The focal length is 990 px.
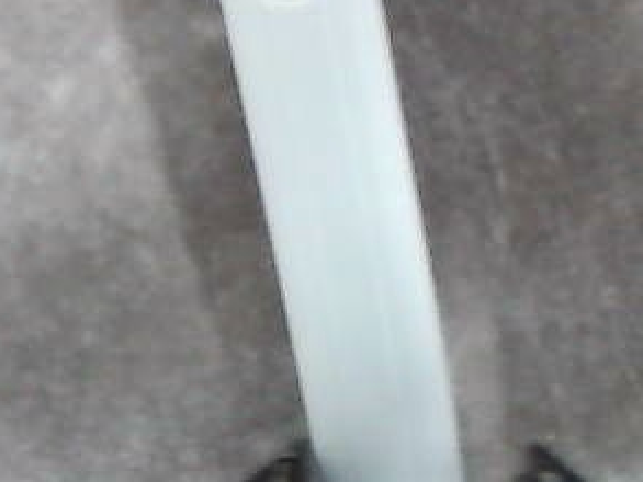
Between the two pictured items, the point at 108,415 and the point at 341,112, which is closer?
the point at 341,112

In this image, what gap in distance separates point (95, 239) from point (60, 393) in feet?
0.07

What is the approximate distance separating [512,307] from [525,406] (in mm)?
14

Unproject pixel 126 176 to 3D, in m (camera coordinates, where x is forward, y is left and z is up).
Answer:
(0.140, 0.026, 0.009)

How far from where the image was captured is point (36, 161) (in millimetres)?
141

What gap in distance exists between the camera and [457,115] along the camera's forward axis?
5.42 inches

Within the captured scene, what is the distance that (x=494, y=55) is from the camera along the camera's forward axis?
0.14 metres

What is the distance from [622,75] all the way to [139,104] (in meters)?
0.07

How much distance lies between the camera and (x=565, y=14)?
13.7 cm

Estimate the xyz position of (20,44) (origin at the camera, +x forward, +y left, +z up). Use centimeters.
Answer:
(14.1, 4.0, 2.6)

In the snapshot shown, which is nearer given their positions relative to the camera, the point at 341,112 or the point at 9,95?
the point at 341,112

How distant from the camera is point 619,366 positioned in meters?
0.14

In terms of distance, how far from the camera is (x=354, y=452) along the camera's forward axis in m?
0.12

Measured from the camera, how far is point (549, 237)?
137 mm

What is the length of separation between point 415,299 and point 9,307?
0.188 feet

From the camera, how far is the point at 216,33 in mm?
140

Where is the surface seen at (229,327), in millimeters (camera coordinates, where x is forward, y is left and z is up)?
(139, 13, -12)

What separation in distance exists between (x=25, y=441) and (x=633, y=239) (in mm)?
88

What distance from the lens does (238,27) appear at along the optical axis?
0.12m
